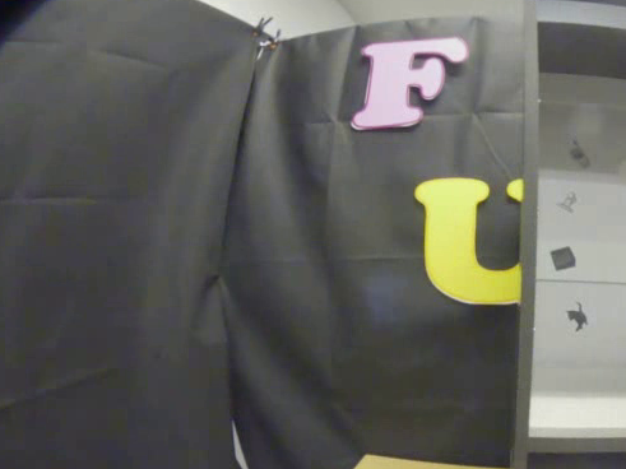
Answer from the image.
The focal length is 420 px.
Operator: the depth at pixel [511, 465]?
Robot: The camera is 0.370 m from pixel [511, 465].
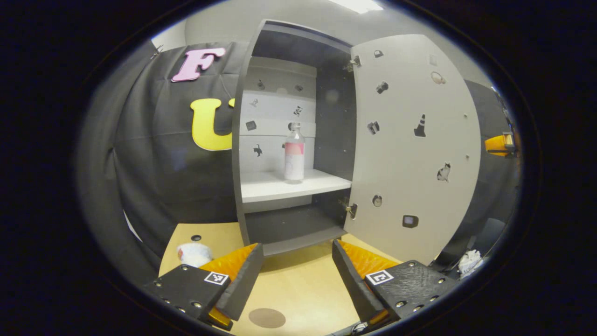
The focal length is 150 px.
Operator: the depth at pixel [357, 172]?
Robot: The camera is 0.453 m from pixel [357, 172].
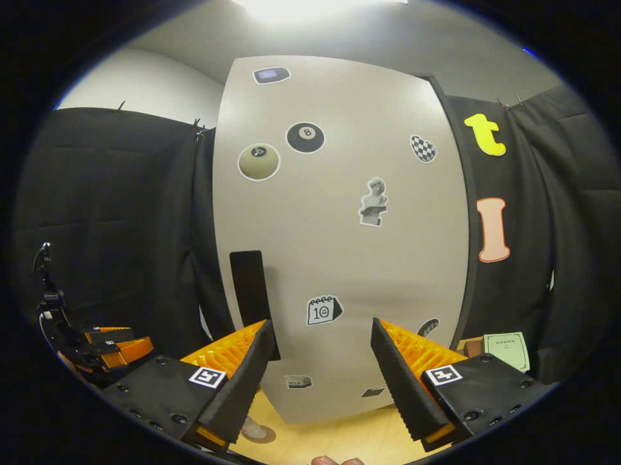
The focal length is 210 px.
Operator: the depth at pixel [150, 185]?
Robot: The camera is 0.631 m from pixel [150, 185].
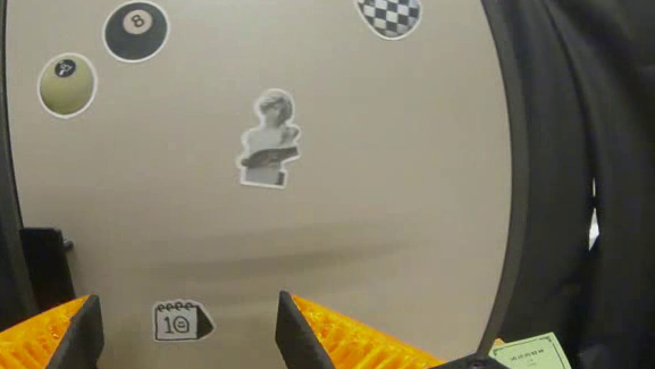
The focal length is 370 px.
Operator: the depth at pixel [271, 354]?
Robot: The camera is 0.249 m from pixel [271, 354].
